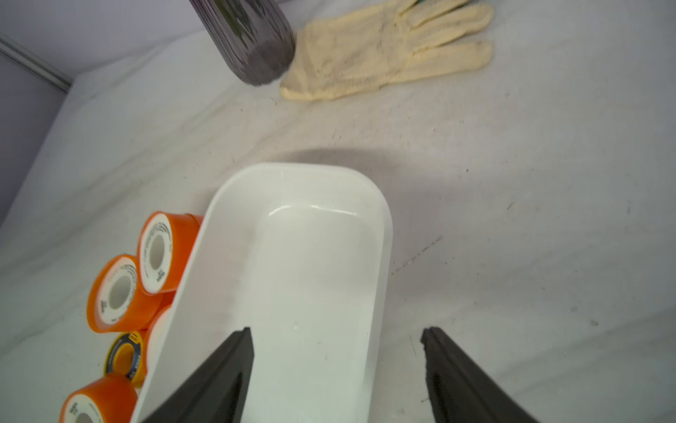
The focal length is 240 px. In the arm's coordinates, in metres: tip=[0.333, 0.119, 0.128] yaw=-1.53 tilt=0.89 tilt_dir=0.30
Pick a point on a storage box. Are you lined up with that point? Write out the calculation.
Storage box: pixel (299, 168)
Going straight down, the gripper lands at: (377, 325)
Offset right in the image ~ -0.047 m
Offset up in the image ~ 0.110 m
Image right, in the arm's axes = (cos(yaw), sin(yaw)) = (cos(-1.53), sin(-1.53)) = (0.041, -0.999)
Image up, in the arm's axes = (-sin(yaw), cos(yaw)) = (0.999, 0.041)
Move = offset right * image right + offset up * image up = -0.047 * (0.041, -0.999) + 0.110 * (0.999, 0.041) = (0.108, 0.051) m
Target = tip + move = (0.333, 0.119) + (0.108, 0.051) = (0.441, 0.170) m
Length of the move = sqrt(0.108**2 + 0.051**2) = 0.119 m
Lined up (within 0.02 m)? 0.119 >= 0.02, so no
